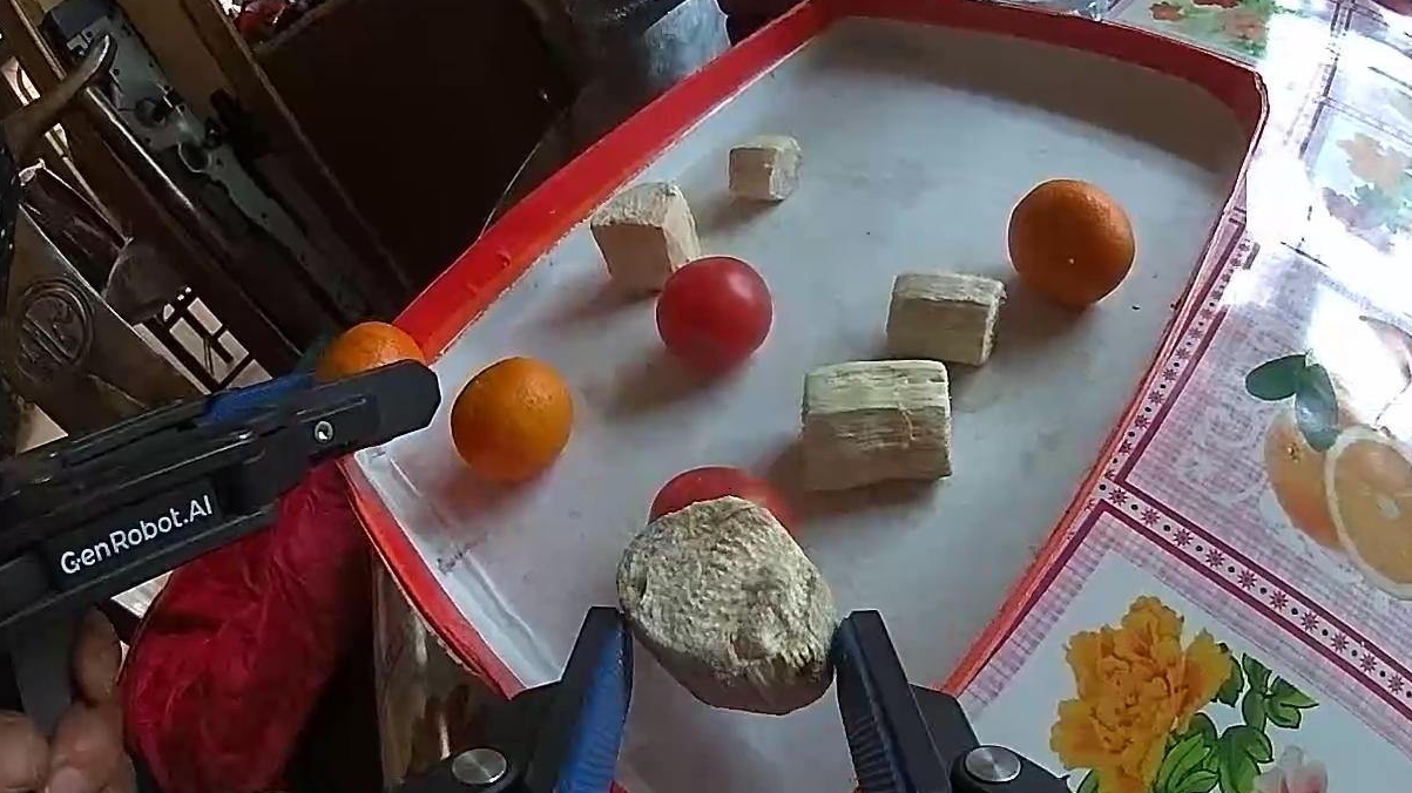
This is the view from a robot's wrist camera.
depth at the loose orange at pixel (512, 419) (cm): 18.5
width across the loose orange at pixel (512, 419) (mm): 36
